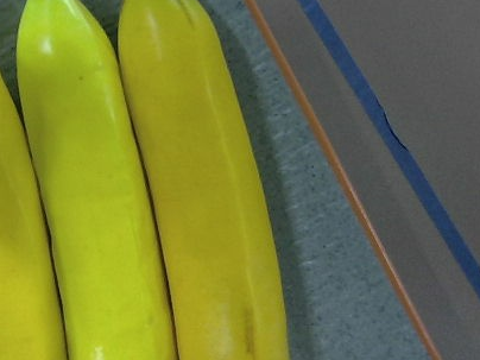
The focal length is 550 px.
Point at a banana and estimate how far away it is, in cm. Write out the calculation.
Pixel: (213, 221)
Opposite edges: (152, 199), (259, 180)
Span in pixels = √((259 − 152)² + (199 − 180)²) = 109 px
True span ≈ 3.6 cm
Depth = focal length × true span ÷ span in pixels = 550 × 3.6 ÷ 109 = 18.2 cm
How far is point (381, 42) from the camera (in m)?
0.298
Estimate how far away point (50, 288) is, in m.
0.176
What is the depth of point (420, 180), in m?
0.294
